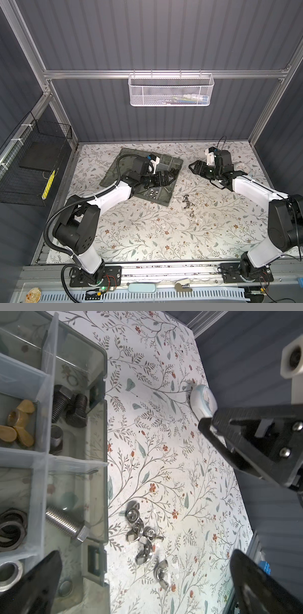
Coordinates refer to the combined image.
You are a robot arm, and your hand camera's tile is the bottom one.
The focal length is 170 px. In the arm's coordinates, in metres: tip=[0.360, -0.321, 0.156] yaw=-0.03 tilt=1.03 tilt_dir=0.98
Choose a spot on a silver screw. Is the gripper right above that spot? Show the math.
Silver screw: at (65, 523)
Spot straight below the gripper: (60, 545)
Offset right in the picture ≈ -0.004 m
Offset up in the picture ≈ 0.021 m
Picture right, in the arm's axes = (cos(yaw), sin(yaw)) = (cos(-0.03), sin(-0.03)) = (1.000, -0.030)
Picture up, in the arm's axes = (-sin(yaw), cos(yaw)) = (0.030, 1.000)
Move = offset right × picture right + offset up × picture up = -0.004 × (1.000, -0.030) + 0.021 × (0.030, 1.000) = (-0.003, 0.021) m
New position = tip + move = (0.360, -0.321) + (-0.003, 0.021) = (0.357, -0.300) m
Length of the move = √((-0.003)² + 0.021²) = 0.021 m
Lined up (within 0.02 m)? 0.021 ≥ 0.02, so no
